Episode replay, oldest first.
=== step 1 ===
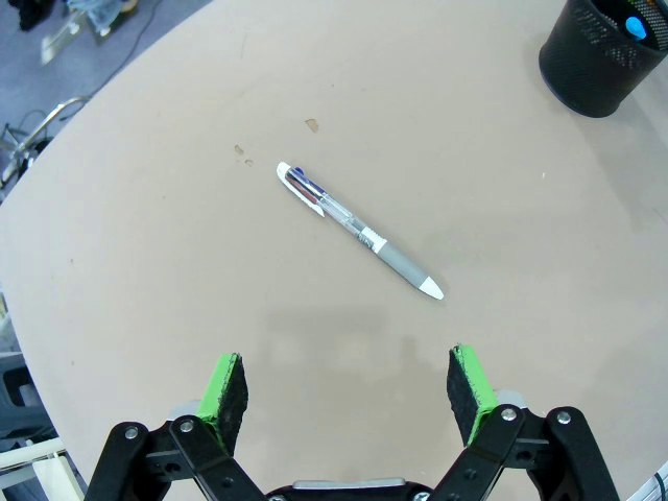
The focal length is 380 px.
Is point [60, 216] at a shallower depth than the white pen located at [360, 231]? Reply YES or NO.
NO

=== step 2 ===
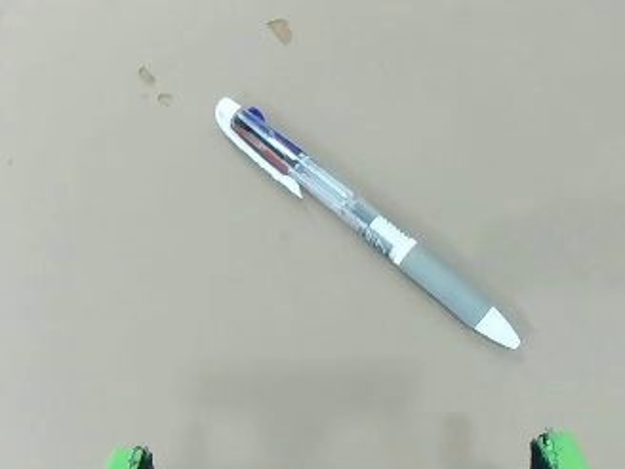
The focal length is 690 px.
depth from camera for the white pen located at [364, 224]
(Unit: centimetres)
24.3 cm

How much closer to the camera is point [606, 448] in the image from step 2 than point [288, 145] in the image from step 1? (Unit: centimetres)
4.0 cm

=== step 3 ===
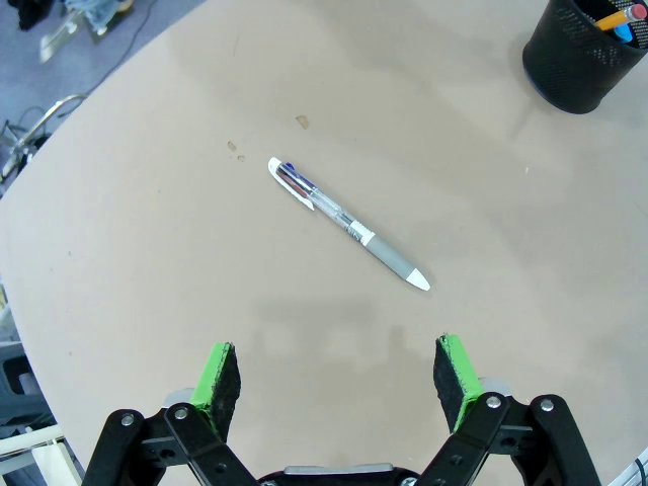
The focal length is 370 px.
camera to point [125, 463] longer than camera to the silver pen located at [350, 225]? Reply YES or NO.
NO

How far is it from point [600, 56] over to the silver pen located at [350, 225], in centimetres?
20.5 cm

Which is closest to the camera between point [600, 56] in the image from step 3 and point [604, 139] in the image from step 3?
point [600, 56] in the image from step 3

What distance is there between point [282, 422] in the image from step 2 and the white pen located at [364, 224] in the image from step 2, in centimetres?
7.7 cm

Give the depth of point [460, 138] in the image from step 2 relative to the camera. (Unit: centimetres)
25.1 cm

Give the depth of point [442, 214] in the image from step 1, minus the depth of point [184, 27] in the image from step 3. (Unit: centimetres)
-4.8 cm

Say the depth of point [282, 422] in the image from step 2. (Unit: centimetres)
24.4 cm

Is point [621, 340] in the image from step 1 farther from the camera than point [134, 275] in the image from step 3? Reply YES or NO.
NO

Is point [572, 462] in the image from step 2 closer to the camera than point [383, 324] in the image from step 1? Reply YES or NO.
YES

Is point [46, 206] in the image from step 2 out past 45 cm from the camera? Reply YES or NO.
NO

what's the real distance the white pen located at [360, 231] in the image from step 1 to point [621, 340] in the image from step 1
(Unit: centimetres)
20.9 cm

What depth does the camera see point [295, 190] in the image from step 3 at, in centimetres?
25.3 cm

